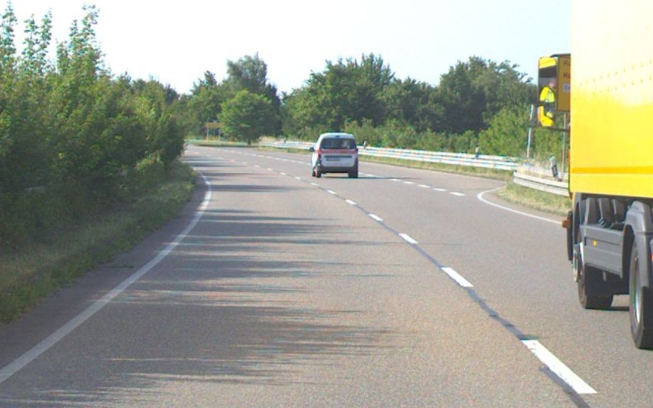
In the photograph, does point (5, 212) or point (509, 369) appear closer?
point (509, 369)

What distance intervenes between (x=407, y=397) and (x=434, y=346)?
3791 millimetres

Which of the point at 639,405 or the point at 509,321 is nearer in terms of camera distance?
the point at 639,405

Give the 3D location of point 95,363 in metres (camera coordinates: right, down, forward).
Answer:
(-1.60, 1.10, 17.75)

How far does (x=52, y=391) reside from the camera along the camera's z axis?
15.7 m

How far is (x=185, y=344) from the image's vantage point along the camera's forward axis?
1929 cm

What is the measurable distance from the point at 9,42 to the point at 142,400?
52.5 ft

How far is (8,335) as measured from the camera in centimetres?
1987

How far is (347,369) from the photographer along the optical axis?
17.4m

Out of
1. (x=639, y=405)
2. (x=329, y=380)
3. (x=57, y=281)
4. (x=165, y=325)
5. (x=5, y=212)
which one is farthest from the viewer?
(x=5, y=212)

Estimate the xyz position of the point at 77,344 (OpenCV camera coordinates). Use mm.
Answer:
(-1867, 1048, 19247)

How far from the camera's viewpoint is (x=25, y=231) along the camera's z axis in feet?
98.2

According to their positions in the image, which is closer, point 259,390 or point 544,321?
point 259,390

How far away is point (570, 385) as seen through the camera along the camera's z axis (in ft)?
53.4

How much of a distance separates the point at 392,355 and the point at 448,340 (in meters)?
1.37

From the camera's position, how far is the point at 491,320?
22.3m

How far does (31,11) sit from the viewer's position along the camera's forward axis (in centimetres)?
3355

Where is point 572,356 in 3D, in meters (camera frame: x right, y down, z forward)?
(1.78, 1.10, 18.50)

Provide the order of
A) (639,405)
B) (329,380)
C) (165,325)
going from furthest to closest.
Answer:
(165,325), (329,380), (639,405)

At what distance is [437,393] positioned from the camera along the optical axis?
15.8 m

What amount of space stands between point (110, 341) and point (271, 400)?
444 centimetres

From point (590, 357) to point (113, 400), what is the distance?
15.2 feet

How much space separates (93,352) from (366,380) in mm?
2636
